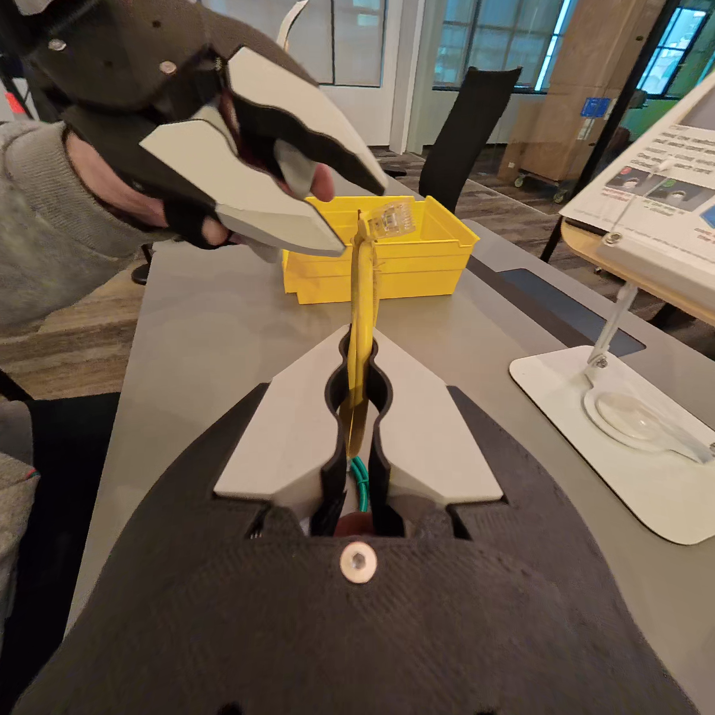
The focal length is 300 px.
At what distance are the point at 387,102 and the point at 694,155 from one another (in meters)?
5.584

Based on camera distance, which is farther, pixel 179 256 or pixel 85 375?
pixel 85 375

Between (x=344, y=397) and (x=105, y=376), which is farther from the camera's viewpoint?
(x=105, y=376)

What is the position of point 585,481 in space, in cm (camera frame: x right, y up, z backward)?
(22.0, -11.9, -28.8)

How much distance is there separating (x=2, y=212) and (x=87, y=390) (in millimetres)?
1356

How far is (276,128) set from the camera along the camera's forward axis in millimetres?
147

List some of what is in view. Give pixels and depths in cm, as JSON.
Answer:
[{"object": "yellow bin", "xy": [387, 263], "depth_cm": 44.7}]

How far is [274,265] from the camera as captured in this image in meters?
0.569

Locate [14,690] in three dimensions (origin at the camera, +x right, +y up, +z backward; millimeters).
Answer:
(-216, -210, -189)

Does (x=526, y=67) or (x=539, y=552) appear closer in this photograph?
(x=539, y=552)

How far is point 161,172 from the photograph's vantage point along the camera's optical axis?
0.124 meters

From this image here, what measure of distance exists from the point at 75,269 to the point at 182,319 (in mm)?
219

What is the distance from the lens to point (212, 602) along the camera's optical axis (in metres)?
0.045

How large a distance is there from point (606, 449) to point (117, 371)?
63.31 inches

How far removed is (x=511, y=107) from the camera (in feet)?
15.136

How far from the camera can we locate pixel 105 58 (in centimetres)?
12.6

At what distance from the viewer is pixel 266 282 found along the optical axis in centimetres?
52.4

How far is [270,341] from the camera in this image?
0.413m
